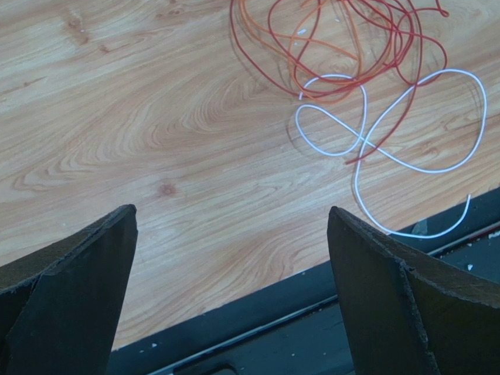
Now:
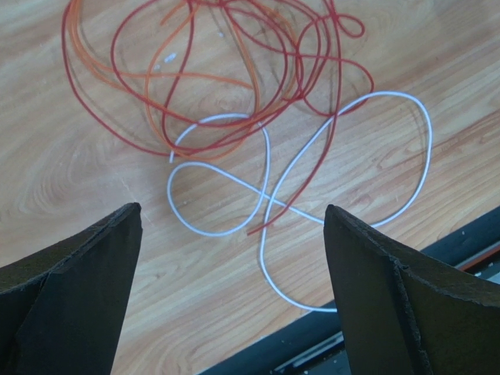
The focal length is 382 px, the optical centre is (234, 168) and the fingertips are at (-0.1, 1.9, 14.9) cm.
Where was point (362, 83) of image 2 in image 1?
[435, 65]
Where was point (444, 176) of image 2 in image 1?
[493, 141]
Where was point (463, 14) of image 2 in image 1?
out of view
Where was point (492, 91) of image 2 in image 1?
out of view
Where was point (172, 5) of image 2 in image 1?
out of view
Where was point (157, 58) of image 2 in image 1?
[297, 29]
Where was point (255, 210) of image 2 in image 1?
[352, 147]
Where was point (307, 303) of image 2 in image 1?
[387, 226]
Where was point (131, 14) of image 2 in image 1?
[278, 0]
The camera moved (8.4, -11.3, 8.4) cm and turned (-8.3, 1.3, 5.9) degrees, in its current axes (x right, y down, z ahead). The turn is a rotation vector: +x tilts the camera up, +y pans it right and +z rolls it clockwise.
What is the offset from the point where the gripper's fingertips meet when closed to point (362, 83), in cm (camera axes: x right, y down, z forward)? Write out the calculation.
In image 1: (435, 65)
Lens distortion: small
With the camera's turn undone = (435, 65) rotated by (8.3, -1.3, -5.9) degrees = (420, -17)
Disparity in y = -17 − 83 = -100 px
Pixels from centre = -17 − 168 = -185 px
Depth = (focal length × move down − pixels from centre × move ahead) / disparity = (382 × (-11.3) − (-185) × 8.4) / (-100) = (-4316.6 − (-1554)) / (-100) = -2762.6 / (-100) = 27.6 cm
Right of the camera = (x − centre x) × depth / focal length = (362 − 234) × 27.6 / 382 = 9.2 cm
Down from the camera = (y − centre y) × depth / focal length = (83 − 168) × 27.6 / 382 = -6.1 cm
From the fingertips = (right, down, depth) − fingertips = (9.2, -6.1, 27.6) − (-0.1, 1.9, 14.9) = (9.3, -8.0, 12.7) cm
Between the fingers? no
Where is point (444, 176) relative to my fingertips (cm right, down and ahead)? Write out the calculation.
In image 1: (493, 141)
Lens distortion: small
With the camera's turn undone = (493, 141) rotated by (8.3, -1.3, -5.9) degrees = (480, 59)
Disparity in y = 59 − 176 = -117 px
Pixels from centre = 59 − 168 = -109 px
Depth = (focal length × move down − pixels from centre × move ahead) / disparity = (382 × (-11.3) − (-109) × 8.4) / (-117) = (-4316.6 − (-915.6)) / (-117) = -3401 / (-117) = 29.1 cm
Right of the camera ≈ 16.2 cm
Down from the camera ≈ 0.6 cm
From the fingertips = (right, down, depth) − fingertips = (16.2, 0.6, 29.1) − (-0.1, 1.9, 14.9) = (16.3, -1.3, 14.2) cm
Between the fingers? no
